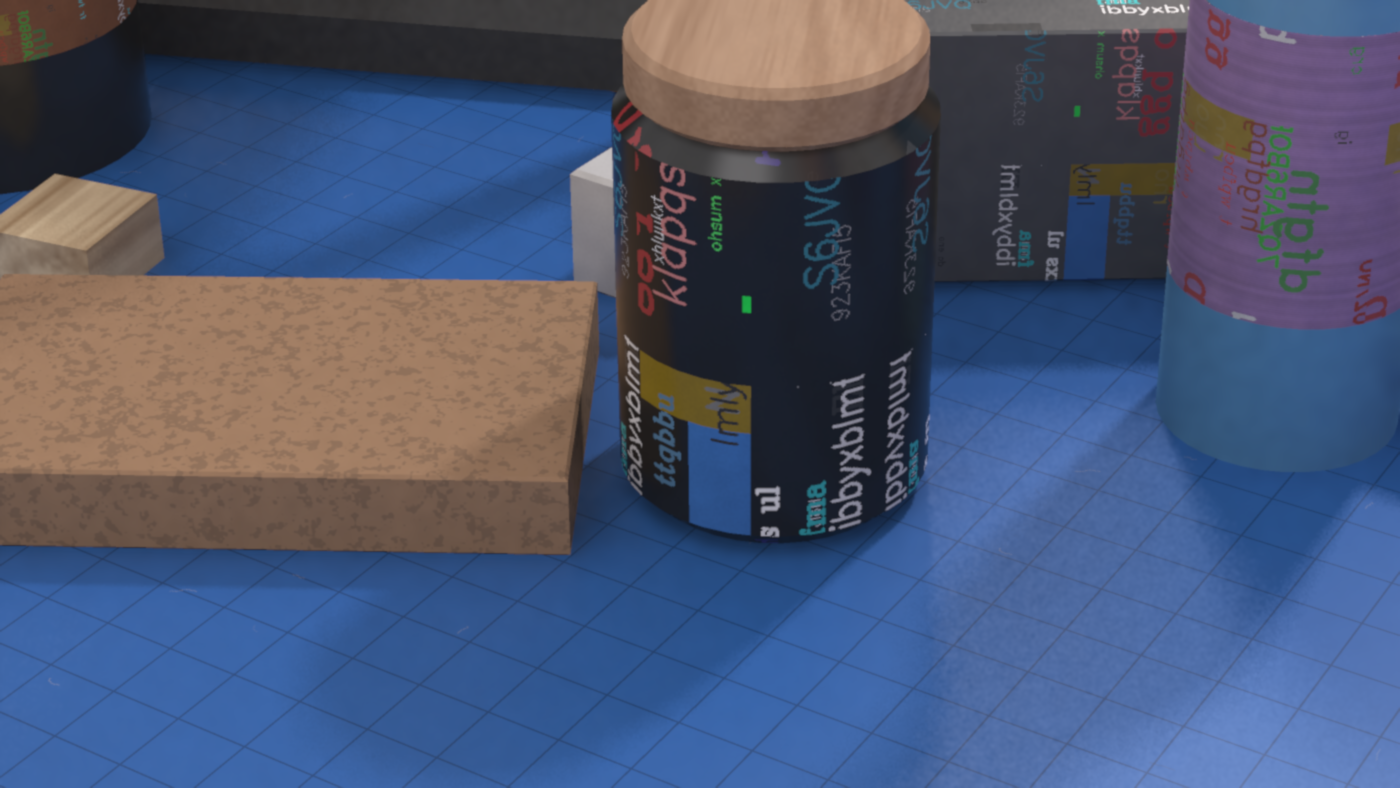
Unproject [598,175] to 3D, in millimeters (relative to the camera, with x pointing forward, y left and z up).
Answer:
(763, 27, 58)

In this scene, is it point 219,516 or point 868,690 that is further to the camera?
point 219,516

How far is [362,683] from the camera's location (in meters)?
0.632

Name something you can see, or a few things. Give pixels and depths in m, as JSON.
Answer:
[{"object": "block", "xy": [81, 230], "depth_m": 0.772}]

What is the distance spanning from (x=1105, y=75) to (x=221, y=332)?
0.772 ft

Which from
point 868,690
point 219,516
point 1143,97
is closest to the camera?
point 868,690

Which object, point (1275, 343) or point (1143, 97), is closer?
point (1275, 343)

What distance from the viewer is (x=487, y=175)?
841 millimetres

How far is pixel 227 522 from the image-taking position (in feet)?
2.206

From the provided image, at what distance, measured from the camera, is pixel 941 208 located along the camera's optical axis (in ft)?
2.516

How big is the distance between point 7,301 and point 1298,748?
1.121 ft

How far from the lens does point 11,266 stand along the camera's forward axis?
776 mm

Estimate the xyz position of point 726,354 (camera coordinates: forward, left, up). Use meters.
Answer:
(0.646, -0.006, 0.009)

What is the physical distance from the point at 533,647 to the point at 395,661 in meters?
0.031

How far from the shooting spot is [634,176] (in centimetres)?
64.1

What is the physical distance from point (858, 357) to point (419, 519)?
10.9cm

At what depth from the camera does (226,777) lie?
0.605 metres

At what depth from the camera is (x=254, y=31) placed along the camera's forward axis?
2.948 ft
